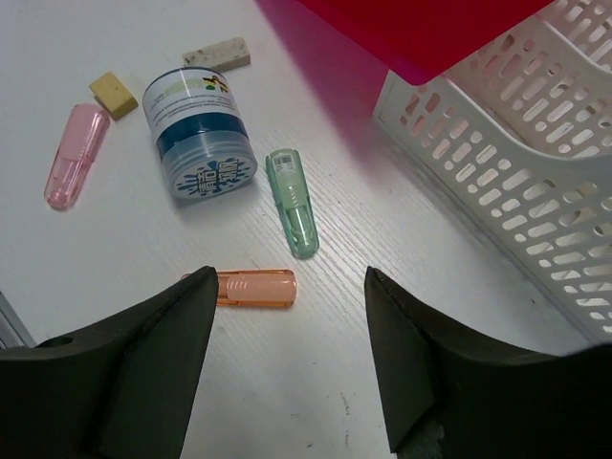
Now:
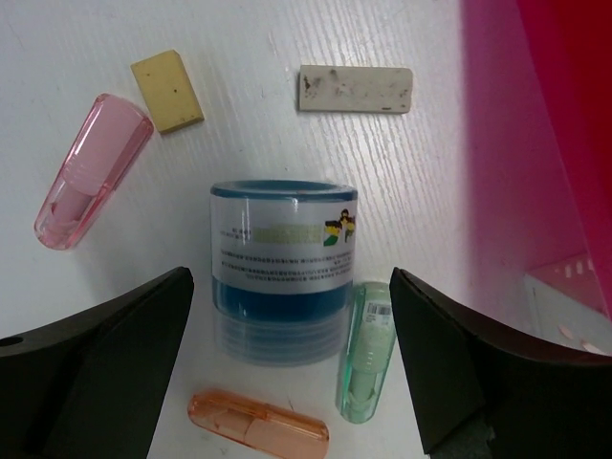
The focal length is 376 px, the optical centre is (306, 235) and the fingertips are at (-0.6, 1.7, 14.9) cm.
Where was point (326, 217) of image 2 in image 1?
[202, 76]
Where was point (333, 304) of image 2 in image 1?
[231, 127]
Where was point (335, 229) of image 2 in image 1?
[211, 83]
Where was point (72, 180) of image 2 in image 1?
[63, 154]
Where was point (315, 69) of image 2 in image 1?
[189, 53]
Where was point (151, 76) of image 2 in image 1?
[100, 86]
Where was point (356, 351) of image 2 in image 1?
[281, 196]
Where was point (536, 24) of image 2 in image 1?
out of view
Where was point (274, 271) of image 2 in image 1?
[182, 105]
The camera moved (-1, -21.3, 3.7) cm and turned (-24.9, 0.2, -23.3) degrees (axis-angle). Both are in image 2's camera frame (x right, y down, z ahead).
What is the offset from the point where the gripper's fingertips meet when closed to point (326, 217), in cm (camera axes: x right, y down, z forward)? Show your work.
Match in image 1: (202, 76)
Lens distortion: small
Corrected for the turn = (202, 76) rotated by (24.9, -0.2, 23.3) degrees = (301, -223)
Parallax in y = -223 - 217 = -440 px
Pixels from centre = -223 - 235 = -458 px
Depth = (focal length * move down - pixels from centre * move ahead) / parallax = (376 * (-21.3) - (-458) * 3.7) / (-440) = (-8008.8 - (-1694.6)) / (-440) = -6314.2 / (-440) = 14.4 cm
Right of the camera = (x - centre x) * depth / focal length = (326 - 306) * 14.4 / 376 = 0.8 cm
Down from the camera = (y - centre y) * depth / focal length = (217 - 235) * 14.4 / 376 = -0.7 cm
From the fingertips = (right, down, depth) - fingertips = (0.8, -0.7, 14.4) - (-0.6, 1.7, 14.9) = (1.4, -2.4, -0.5) cm
Between the fingers? no
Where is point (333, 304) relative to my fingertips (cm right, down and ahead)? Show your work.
Match in image 1: (231, 127)
Lens distortion: small
Corrected for the turn = (231, 127) rotated by (24.9, -0.2, 23.3) degrees = (311, -117)
Parallax in y = -117 - 304 = -421 px
Pixels from centre = -117 - 235 = -352 px
Depth = (focal length * move down - pixels from centre * move ahead) / parallax = (376 * (-21.3) - (-352) * 3.7) / (-421) = (-8008.8 - (-1302.4)) / (-421) = -6706.4 / (-421) = 15.9 cm
Right of the camera = (x - centre x) * depth / focal length = (333 - 306) * 15.9 / 376 = 1.1 cm
Down from the camera = (y - centre y) * depth / focal length = (304 - 235) * 15.9 / 376 = 2.9 cm
From the fingertips = (right, down, depth) - fingertips = (1.1, 2.9, 15.9) - (-0.6, 1.7, 14.9) = (1.7, 1.2, 1.0) cm
Between the fingers? maybe
